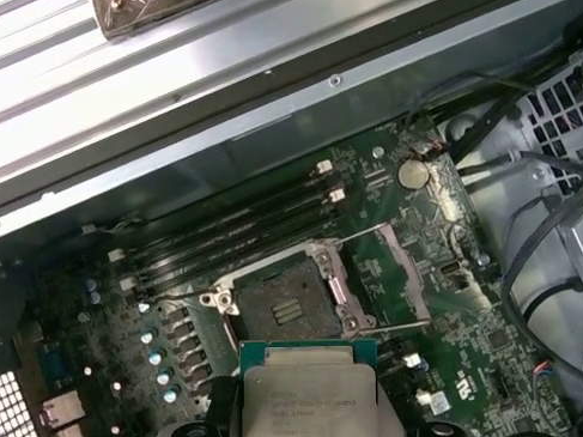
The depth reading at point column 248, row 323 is 31.4 cm.
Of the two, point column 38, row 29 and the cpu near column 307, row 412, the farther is point column 38, row 29.
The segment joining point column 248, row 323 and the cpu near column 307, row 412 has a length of 16.6 cm.
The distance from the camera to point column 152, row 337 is 31.0 cm.
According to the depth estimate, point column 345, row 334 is 31.2 cm from the camera.
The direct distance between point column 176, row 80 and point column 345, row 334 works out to 21.9 cm.
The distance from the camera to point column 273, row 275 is 31.7 cm.
